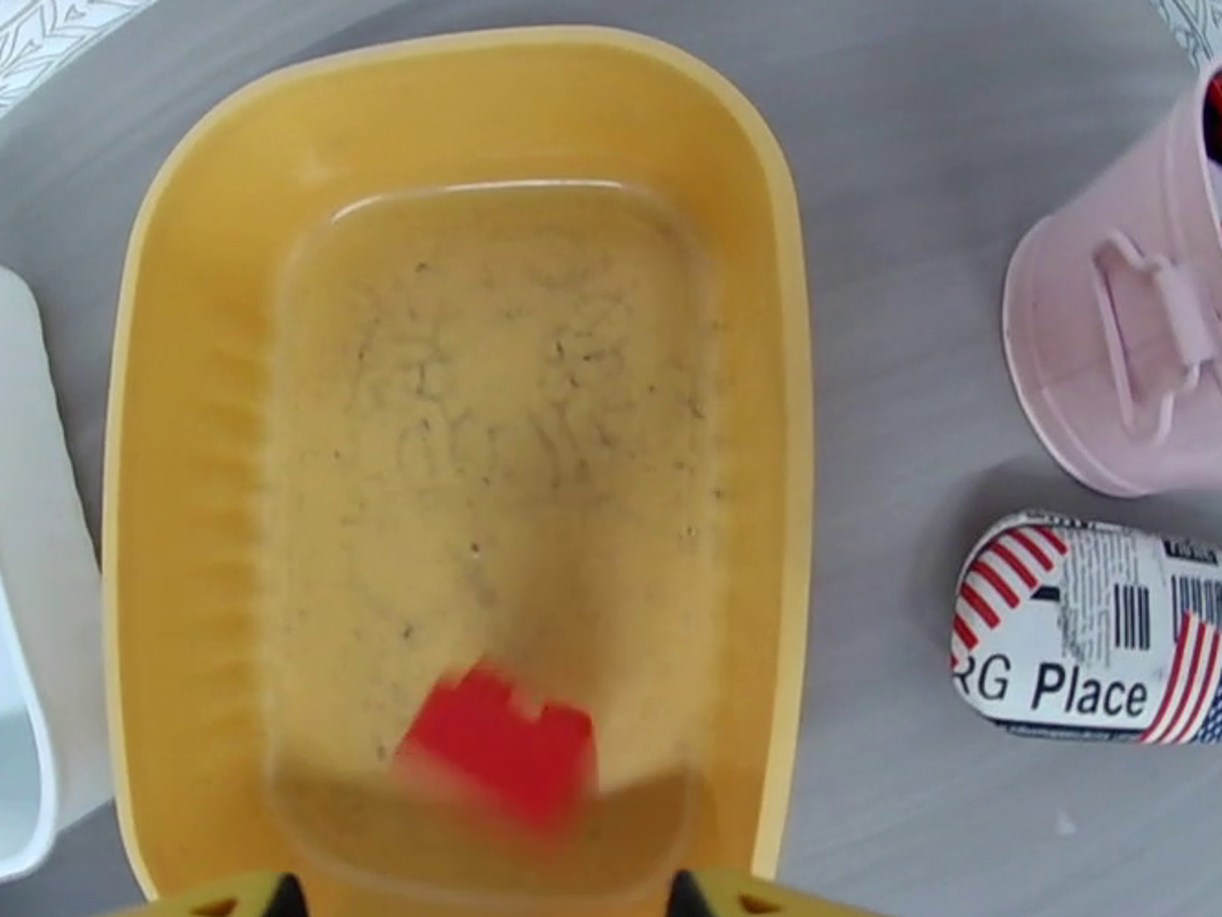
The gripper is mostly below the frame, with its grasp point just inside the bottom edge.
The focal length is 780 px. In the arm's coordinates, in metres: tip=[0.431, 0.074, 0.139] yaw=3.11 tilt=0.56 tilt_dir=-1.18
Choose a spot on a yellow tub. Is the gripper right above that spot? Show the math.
Yellow tub: at (187, 514)
Going straight down, the gripper lands at: (618, 718)
Offset right in the picture ≈ -0.112 m
Offset up in the picture ≈ 0.056 m
Picture right, in the arm's axes = (cos(yaw), sin(yaw)) = (cos(3.11), sin(3.11)) = (-1.000, 0.032)
Picture up, in the arm's axes = (-sin(yaw), cos(yaw)) = (-0.032, -1.000)
Move = offset right · picture right + offset up · picture up = -0.112 · (-1.000, 0.032) + 0.056 · (-0.032, -1.000) = (0.110, -0.060) m
Goal = tip + move = (0.431, 0.074) + (0.110, -0.060) = (0.541, 0.014) m
Length of the move = √(0.110² + (-0.060)²) = 0.125 m
Lined up (within 0.02 m)? 0.125 ≥ 0.02, so no
